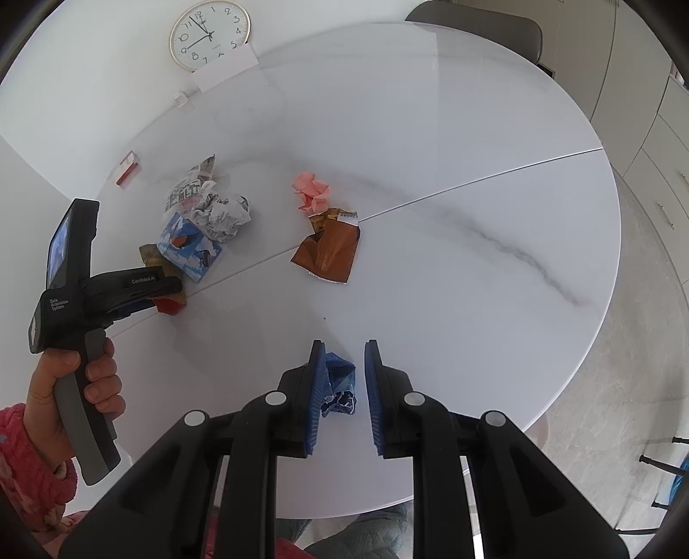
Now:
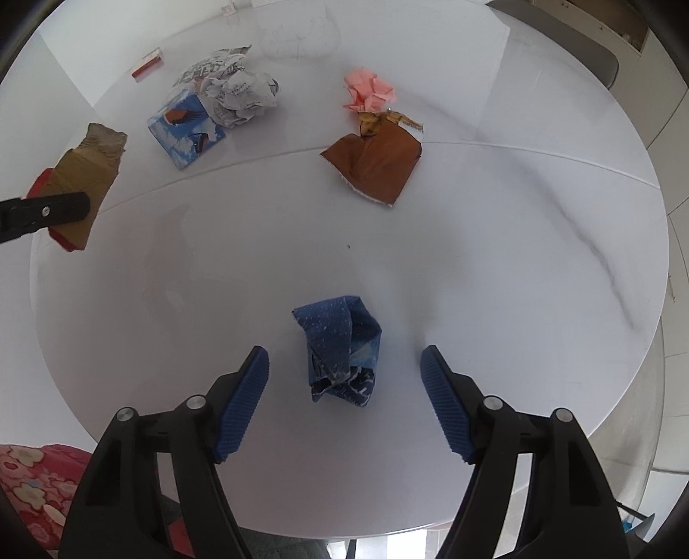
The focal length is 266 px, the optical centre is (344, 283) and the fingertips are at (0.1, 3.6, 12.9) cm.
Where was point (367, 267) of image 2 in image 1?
[338, 329]
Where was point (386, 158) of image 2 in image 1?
[335, 249]
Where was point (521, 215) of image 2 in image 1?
[444, 255]
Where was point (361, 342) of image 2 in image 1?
[343, 377]
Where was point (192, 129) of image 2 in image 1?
[195, 248]
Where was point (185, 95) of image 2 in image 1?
[180, 223]
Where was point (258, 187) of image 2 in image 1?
[257, 288]
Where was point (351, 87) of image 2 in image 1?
[299, 191]
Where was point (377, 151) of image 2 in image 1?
[327, 246]
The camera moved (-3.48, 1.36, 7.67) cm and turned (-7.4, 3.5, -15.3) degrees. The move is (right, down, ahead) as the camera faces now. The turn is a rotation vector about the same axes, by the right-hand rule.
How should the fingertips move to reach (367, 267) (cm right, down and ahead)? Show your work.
In image 1: (338, 329)
Lens distortion: small
With the camera's turn undone = (338, 329) rotated by (7.4, -3.5, 15.3) degrees = (315, 289)
Disparity in x = 315 - 367 = -52 px
Pixels from centre = 315 - 344 = -29 px
Depth = (focal length * move right - pixels from centre * move ahead) / disparity = (266 * (-3.48) - (-29) * 7.67) / (-52) = (-925.68 - (-222.43)) / (-52) = -703.25 / (-52) = 13.5 cm
Right of the camera = (x - centre x) * depth / focal length = (367 - 344) * 13.5 / 266 = 1.2 cm
Down from the camera = (y - centre y) * depth / focal length = (267 - 283) * 13.5 / 266 = -0.8 cm
Offset = (right, down, depth) - fingertips = (1.2, -0.8, 13.5) - (0.1, 3.6, 12.9) = (1.1, -4.4, 0.6) cm
Between the fingers? no
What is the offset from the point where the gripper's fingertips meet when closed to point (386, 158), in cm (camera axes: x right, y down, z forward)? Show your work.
In image 1: (335, 249)
Lens distortion: too large to triangulate
Depth: about 14.5 cm
Right of the camera: about 2.6 cm
Down from the camera: about -7.5 cm
Offset = (right, down, depth) - fingertips = (2.6, -7.5, 14.5) - (0.1, 3.6, 12.9) = (2.5, -11.1, 1.6) cm
Between the fingers? no
